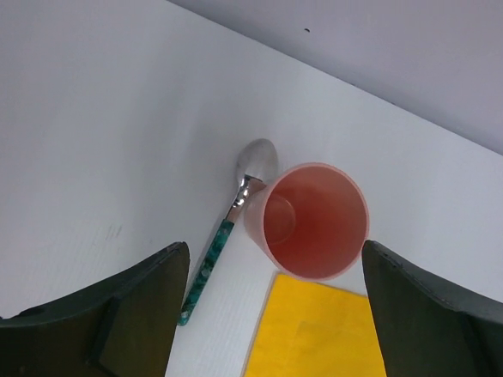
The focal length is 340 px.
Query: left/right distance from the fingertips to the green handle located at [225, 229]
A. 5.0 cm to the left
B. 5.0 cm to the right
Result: A
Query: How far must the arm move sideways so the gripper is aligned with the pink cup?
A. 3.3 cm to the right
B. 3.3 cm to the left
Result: A
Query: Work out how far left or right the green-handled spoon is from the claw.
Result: 1.9 cm to the left
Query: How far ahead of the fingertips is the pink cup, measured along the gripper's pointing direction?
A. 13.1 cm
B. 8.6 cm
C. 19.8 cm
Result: A
